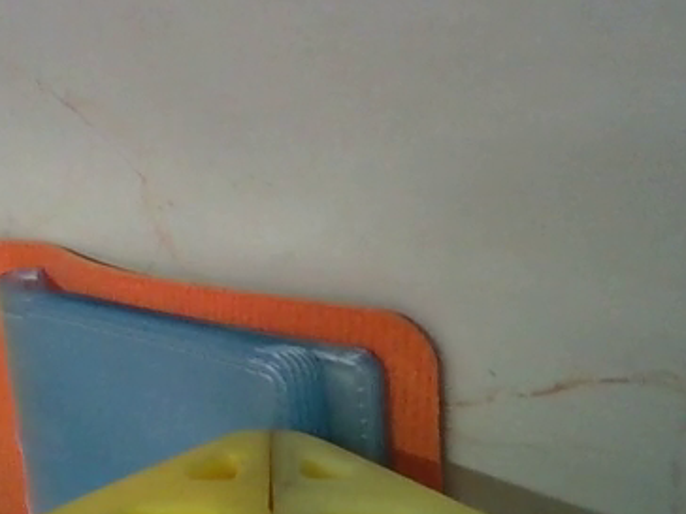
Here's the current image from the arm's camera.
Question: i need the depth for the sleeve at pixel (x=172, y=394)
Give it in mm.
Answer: 106

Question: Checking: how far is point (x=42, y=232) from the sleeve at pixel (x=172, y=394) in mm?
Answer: 40

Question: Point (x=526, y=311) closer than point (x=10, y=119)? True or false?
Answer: True

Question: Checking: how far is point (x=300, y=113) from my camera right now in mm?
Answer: 90

